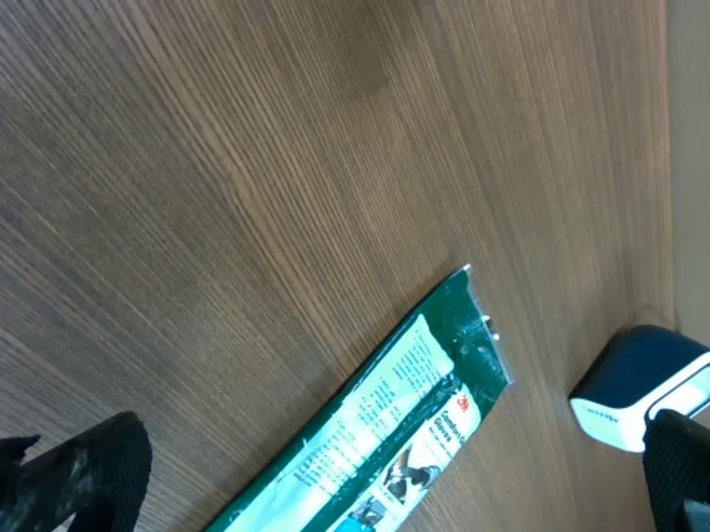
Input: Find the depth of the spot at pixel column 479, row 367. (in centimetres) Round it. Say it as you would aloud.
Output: thirty-four centimetres
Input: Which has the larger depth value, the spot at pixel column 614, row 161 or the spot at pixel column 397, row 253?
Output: the spot at pixel column 614, row 161
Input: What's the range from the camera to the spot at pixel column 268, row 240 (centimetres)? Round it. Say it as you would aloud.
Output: twenty-three centimetres
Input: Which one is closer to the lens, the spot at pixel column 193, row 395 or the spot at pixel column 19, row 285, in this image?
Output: the spot at pixel column 19, row 285
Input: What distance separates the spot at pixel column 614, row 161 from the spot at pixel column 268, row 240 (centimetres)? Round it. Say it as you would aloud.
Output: thirty centimetres
